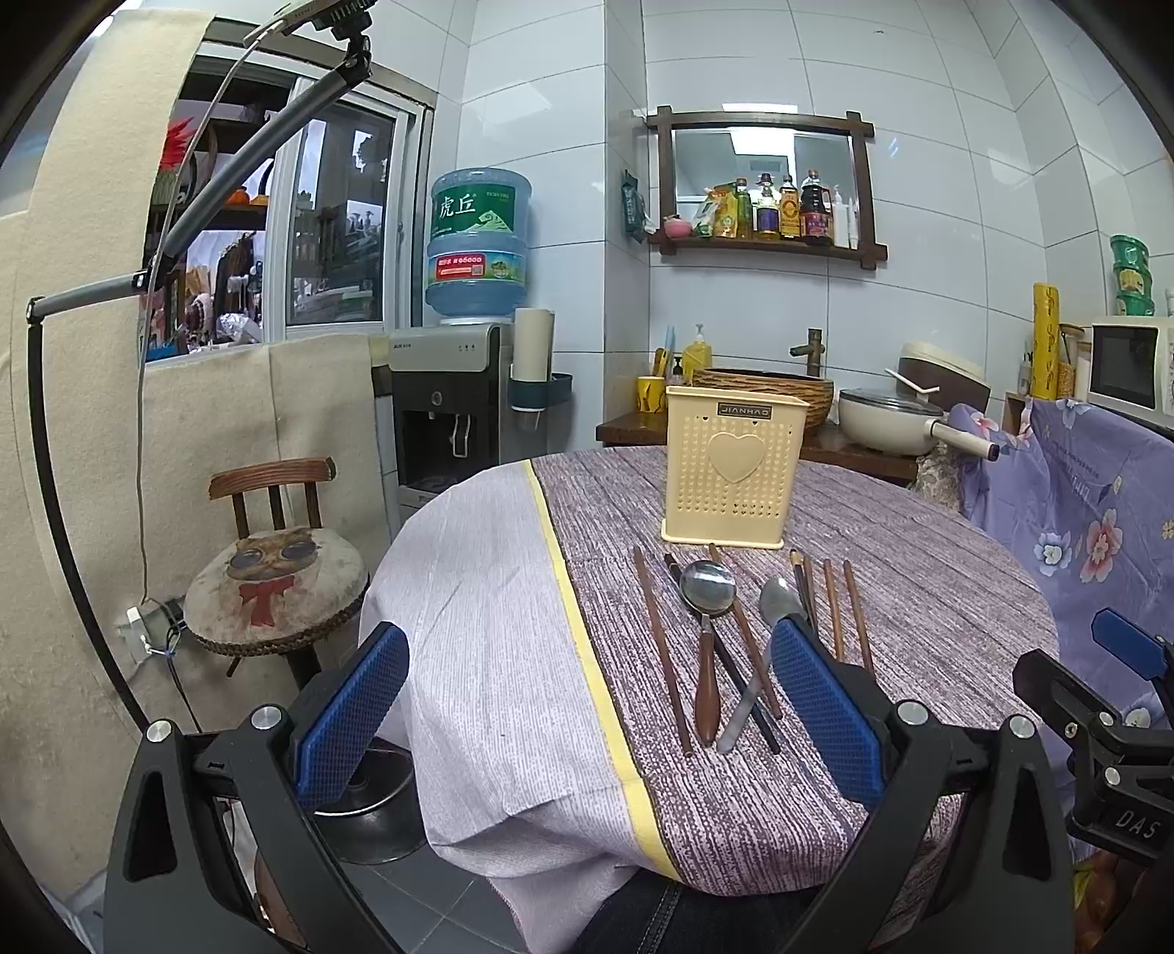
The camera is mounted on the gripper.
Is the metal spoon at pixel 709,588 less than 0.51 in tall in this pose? No.
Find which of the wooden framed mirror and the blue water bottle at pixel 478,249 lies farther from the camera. Farther: the wooden framed mirror
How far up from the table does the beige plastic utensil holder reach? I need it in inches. Its top is 5.8 in up.
